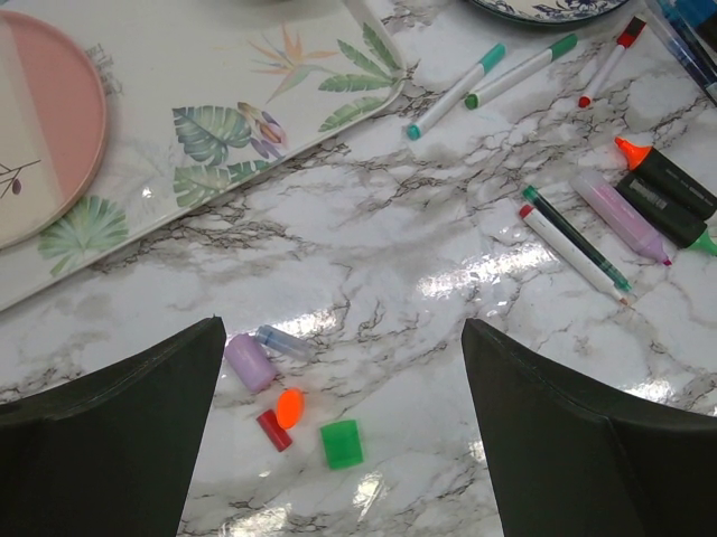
Operator: Give your best guess for how wide the lilac cap at (244, 355) is.
Robot: 2.5 centimetres
Operator: How long is the lilac cap at (244, 355)?
Robot: 4.3 centimetres
Operator: Any idea how wide the green cap at (340, 436) is?
Robot: 2.7 centimetres
